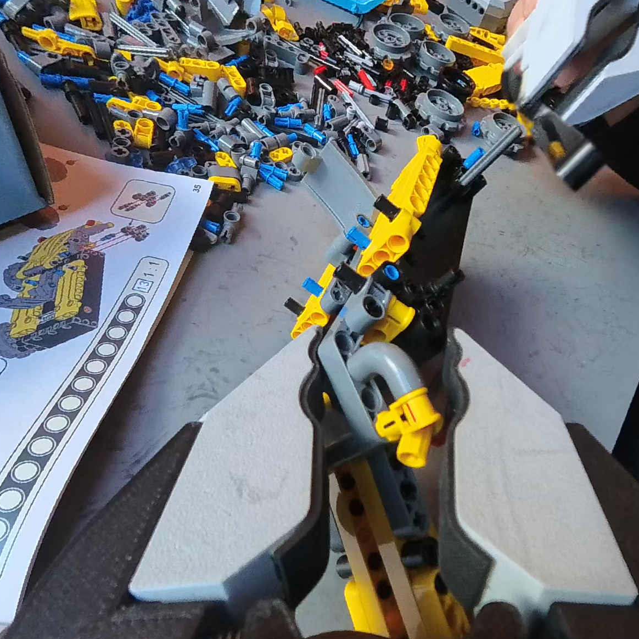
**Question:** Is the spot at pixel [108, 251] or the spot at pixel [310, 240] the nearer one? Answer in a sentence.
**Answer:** In this photo, of the spot at pixel [108, 251] and the spot at pixel [310, 240], the one closer to the camera is the spot at pixel [108, 251].

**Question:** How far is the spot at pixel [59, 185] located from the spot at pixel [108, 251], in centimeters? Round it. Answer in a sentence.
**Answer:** The vector from the spot at pixel [59, 185] to the spot at pixel [108, 251] has a length of 4 centimetres.

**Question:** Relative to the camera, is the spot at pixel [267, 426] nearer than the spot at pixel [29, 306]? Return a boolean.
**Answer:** true

